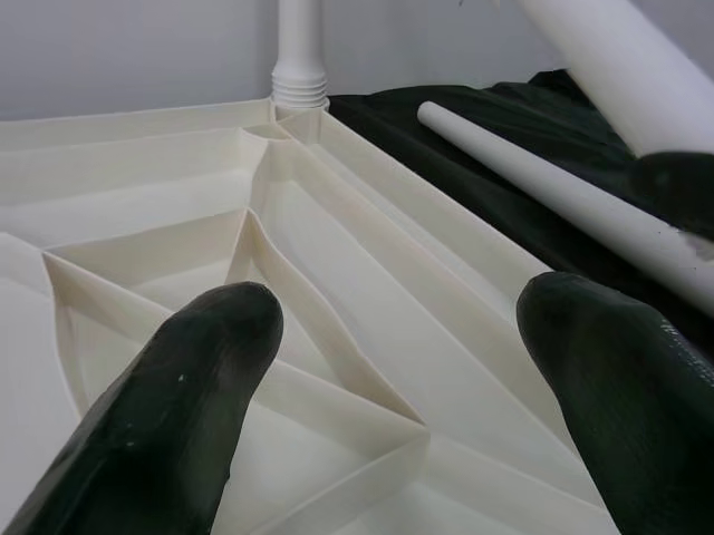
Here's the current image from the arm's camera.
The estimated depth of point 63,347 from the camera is 190 millimeters.
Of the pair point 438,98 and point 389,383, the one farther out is point 438,98.
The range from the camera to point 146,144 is 313 millimeters.
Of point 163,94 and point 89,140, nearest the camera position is point 89,140.
